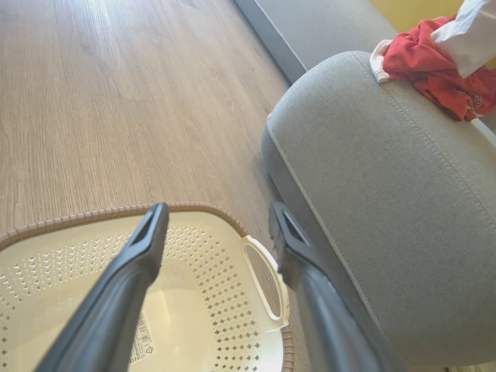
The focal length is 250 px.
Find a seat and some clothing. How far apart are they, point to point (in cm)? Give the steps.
Seat: at (414, 206), depth ≈ 37.3 cm
Clothing: at (440, 77), depth ≈ 39.8 cm
Offset across the image ≈ 21.8 cm
Depth offset = 39.8 − 37.3 = 2.5 cm
Distance = √(offset across the image² + depth offset²) = √(21.8² + 2.5²) = 21.9 cm
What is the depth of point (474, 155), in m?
0.366
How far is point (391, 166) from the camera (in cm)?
39.5
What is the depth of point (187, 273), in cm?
41.1
